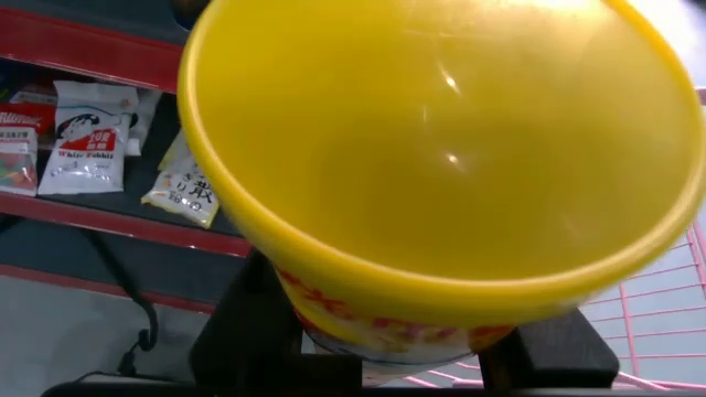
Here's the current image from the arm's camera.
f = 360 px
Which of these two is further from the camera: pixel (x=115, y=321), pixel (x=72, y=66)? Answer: Pixel (x=115, y=321) is the more distant one.
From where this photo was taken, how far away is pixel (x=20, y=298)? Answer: About 1.029 meters from the camera.
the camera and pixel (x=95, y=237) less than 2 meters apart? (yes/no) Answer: yes
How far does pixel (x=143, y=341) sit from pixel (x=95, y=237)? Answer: Straight line: 0.324 meters.
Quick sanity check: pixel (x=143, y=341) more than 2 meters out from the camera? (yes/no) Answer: no
